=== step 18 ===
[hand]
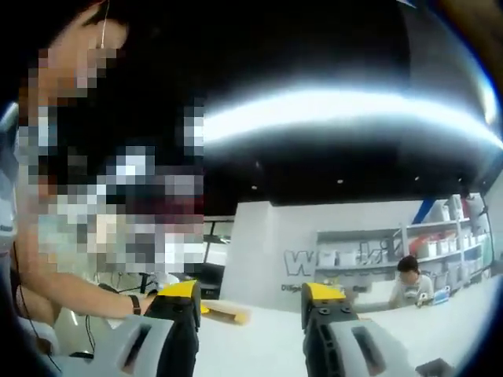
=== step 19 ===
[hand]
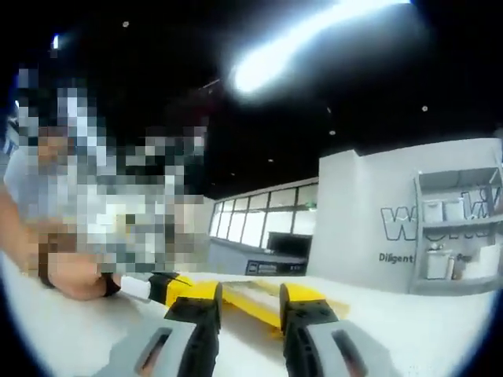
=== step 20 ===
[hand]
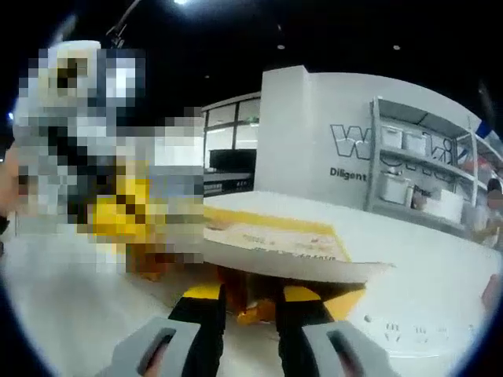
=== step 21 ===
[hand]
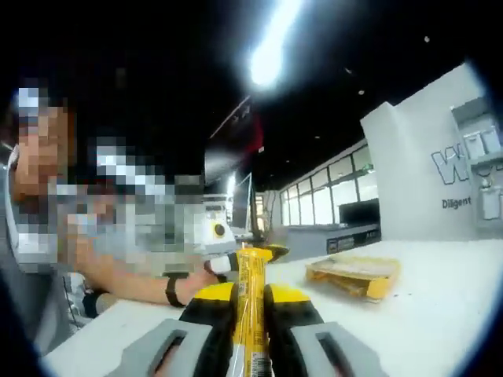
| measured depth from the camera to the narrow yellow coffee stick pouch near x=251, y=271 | 0.11 meters |
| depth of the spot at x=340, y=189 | 3.63 meters |
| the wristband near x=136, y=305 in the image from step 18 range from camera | 0.32 meters |
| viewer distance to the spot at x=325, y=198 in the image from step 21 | 4.12 meters |
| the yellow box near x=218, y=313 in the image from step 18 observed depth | 0.67 meters |
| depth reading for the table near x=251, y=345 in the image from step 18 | 0.37 meters |
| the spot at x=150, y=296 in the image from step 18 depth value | 0.38 meters |
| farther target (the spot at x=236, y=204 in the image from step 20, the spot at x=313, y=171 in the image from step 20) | The spot at x=313, y=171 in the image from step 20 |
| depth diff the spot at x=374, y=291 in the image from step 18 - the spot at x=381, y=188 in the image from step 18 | -0.92 meters |
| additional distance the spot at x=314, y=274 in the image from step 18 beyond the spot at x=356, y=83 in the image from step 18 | 0.90 meters |
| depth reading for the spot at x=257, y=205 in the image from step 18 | 3.76 meters |
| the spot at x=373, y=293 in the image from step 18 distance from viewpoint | 1.62 meters |
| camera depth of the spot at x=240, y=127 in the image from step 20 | 3.22 meters |
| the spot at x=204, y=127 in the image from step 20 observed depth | 3.65 meters |
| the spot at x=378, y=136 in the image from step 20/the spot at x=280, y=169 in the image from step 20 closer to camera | The spot at x=378, y=136 in the image from step 20 |
